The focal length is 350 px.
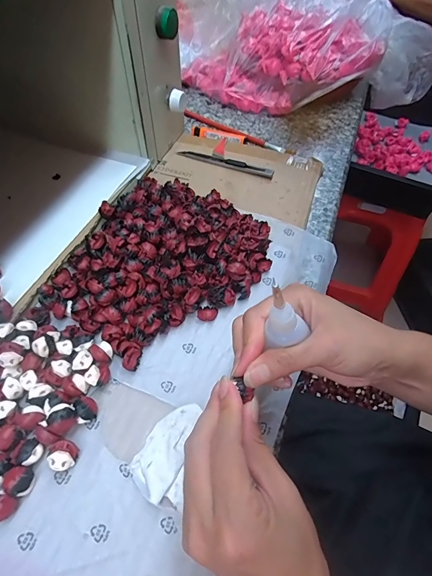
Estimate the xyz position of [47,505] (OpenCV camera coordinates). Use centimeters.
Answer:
(-11.7, 15.1, 23.9)

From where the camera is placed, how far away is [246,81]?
21.10 inches

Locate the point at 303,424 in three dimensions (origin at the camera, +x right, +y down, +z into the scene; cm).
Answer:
(9.6, 15.1, 38.1)

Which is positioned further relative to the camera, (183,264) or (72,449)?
(183,264)

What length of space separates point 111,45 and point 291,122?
30.5 centimetres

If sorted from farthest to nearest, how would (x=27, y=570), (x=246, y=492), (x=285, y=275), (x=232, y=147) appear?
(x=232, y=147), (x=285, y=275), (x=27, y=570), (x=246, y=492)

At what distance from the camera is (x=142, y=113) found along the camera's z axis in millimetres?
396

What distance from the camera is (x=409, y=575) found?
234 millimetres

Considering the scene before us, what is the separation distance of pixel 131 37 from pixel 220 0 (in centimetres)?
36.6

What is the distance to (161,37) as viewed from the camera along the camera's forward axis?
1.218 ft

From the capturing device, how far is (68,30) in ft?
1.11

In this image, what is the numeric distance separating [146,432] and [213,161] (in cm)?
34.6

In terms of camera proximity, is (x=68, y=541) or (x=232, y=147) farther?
(x=232, y=147)

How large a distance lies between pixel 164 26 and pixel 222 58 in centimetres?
25.7

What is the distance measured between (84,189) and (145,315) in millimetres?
193

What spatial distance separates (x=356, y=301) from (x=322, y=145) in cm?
69.3

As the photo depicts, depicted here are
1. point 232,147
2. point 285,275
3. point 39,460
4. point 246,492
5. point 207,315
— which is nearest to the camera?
point 246,492

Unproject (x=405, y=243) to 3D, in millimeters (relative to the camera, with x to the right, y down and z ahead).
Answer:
(498, -117, 909)

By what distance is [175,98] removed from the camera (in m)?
0.42

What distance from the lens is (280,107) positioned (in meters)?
0.54

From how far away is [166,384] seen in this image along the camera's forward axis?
0.29m

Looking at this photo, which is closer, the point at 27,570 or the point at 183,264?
the point at 27,570

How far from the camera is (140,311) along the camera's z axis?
0.32m
